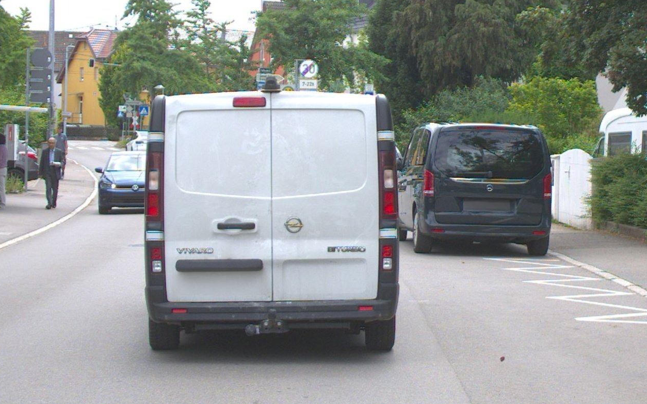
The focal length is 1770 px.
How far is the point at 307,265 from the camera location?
1222 cm

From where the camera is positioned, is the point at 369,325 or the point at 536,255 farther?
the point at 536,255

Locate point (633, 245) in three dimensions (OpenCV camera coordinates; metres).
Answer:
(4.68, 0.65, 26.56)

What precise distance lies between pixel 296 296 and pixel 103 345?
6.96 feet

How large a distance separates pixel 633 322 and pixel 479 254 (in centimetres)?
839

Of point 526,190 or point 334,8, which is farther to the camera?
point 334,8

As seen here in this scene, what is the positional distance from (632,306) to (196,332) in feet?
21.0

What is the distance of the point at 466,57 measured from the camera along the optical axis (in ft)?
194

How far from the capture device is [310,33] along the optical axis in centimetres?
5671

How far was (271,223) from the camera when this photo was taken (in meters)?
12.2

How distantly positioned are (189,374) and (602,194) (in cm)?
2098

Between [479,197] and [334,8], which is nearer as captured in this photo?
[479,197]

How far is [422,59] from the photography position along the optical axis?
6204cm

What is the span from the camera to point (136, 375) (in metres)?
11.8

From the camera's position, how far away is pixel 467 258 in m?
23.7

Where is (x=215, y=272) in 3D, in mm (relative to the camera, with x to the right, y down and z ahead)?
(-737, 477, 12125)

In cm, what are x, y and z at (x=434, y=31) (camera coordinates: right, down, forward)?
(373, -572, 5952)

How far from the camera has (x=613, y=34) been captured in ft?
98.3

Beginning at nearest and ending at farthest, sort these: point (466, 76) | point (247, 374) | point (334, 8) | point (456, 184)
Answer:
point (247, 374), point (456, 184), point (334, 8), point (466, 76)

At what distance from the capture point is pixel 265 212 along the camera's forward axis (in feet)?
39.5

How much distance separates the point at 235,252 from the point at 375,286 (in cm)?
100

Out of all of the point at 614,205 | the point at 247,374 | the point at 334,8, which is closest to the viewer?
the point at 247,374

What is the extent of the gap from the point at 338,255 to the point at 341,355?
3.76 feet
